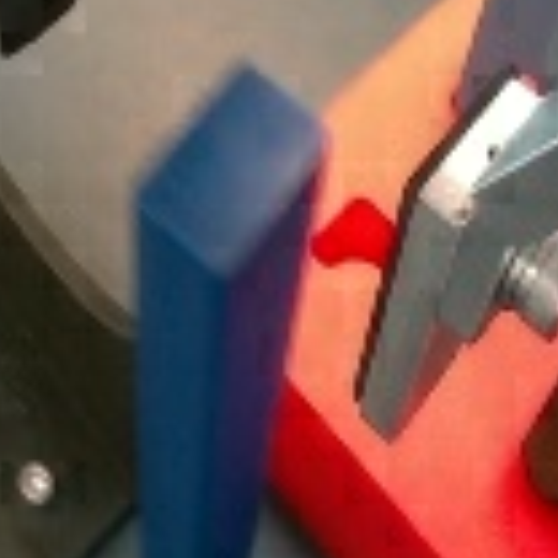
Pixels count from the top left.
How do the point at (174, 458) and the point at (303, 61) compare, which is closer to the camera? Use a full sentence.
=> Measured from the camera, the closer of the point at (174, 458) and the point at (303, 61) is the point at (174, 458).
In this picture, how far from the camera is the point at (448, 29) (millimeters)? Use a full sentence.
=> Looking through the camera, the point at (448, 29) is about 320 millimeters away.
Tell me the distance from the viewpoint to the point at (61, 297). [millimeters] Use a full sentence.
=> In camera coordinates, the point at (61, 297) has a depth of 244 millimeters.
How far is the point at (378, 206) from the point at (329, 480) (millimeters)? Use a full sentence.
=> In the real scene, the point at (378, 206) and the point at (329, 480) are separated by 69 millimeters, point to point.
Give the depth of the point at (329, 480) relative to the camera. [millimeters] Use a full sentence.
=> Relative to the camera, the point at (329, 480) sits at a depth of 251 millimeters.
